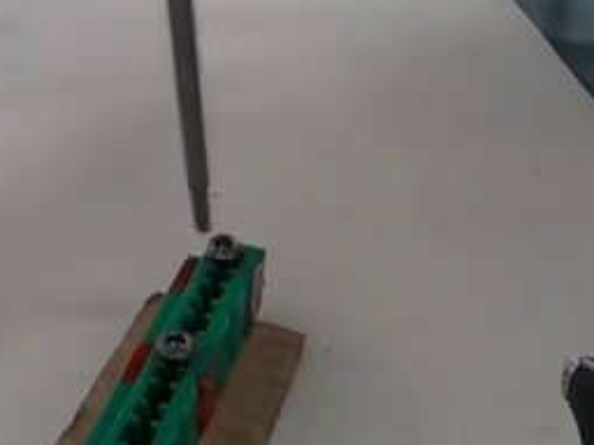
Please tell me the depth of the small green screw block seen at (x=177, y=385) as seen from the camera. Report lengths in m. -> 0.124 metres.
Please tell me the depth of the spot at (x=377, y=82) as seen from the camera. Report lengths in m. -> 0.210 metres.
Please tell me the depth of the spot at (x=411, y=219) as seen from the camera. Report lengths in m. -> 0.175 metres.
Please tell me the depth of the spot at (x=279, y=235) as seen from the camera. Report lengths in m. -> 0.169 metres.
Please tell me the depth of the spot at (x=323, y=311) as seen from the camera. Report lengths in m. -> 0.155 metres.
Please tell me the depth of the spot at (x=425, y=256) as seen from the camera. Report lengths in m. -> 0.167 metres.
